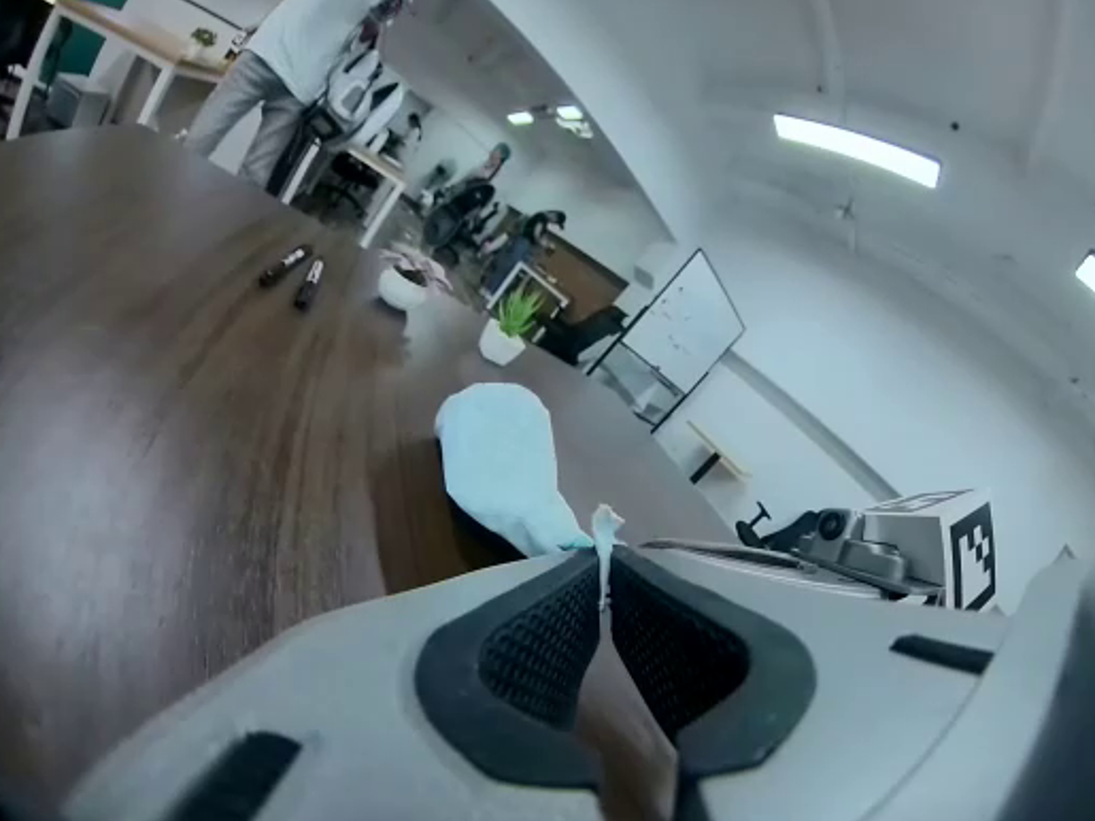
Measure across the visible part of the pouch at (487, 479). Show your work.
Physical size: about 7.9 cm
Edge pixels: (447, 493), (556, 456)
Size in the image = sqrt((556 - 447)^2 + (493 - 456)^2) = 115 px
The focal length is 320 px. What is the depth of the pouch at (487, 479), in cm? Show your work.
Distance = focal length * physical size / size in the image = 320 * 7.9 / 115 = 22.0 cm
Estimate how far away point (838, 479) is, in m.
2.253
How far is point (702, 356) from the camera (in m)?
2.848
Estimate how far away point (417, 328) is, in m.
0.377
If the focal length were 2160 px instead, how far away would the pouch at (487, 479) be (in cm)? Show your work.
Distance = focal length * physical size / size in the image = 2160 * 7.9 / 115 = 148.4 cm
